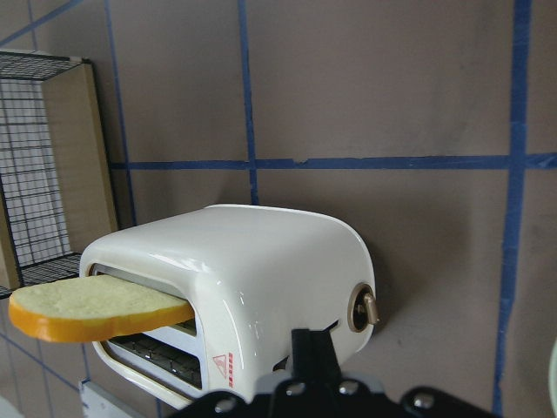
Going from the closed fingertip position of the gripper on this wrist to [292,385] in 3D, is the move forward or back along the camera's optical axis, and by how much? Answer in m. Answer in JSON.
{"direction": "back", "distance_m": 0.047}

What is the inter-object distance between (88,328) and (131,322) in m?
0.025

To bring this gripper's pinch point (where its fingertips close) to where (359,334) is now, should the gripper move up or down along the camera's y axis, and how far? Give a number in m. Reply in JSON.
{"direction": "down", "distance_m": 0.045}

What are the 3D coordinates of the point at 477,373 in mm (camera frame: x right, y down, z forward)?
(159, 131, 324)

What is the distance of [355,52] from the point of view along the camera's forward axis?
0.335 meters

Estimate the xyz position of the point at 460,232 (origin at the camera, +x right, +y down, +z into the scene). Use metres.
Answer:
(0.139, 0.017, 0.311)

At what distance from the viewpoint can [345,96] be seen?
34.8 centimetres

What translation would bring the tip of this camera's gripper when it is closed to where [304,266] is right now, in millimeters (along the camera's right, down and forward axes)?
(5, -18, 129)

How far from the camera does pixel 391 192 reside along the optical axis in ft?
1.113

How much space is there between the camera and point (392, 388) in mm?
375

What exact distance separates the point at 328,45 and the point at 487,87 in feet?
0.446

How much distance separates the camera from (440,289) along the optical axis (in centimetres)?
32.9

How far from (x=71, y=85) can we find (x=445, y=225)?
21.92 inches

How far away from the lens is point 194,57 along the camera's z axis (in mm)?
454

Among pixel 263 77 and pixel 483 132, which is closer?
pixel 483 132

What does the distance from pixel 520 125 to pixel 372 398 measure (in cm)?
23.9

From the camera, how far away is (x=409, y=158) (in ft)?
1.064

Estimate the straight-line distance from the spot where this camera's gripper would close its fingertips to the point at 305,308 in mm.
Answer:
116

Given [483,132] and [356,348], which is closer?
[483,132]

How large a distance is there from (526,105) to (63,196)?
0.674 metres

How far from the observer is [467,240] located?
30.9cm

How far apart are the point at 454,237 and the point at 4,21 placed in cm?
85.6

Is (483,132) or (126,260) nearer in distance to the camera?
(483,132)

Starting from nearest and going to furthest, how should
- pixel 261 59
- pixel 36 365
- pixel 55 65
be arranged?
pixel 261 59, pixel 55 65, pixel 36 365

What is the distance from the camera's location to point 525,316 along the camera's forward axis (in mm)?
294

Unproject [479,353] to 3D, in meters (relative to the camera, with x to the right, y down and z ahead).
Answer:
(0.158, 0.114, 0.320)

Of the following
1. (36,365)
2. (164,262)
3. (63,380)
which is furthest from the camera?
(36,365)
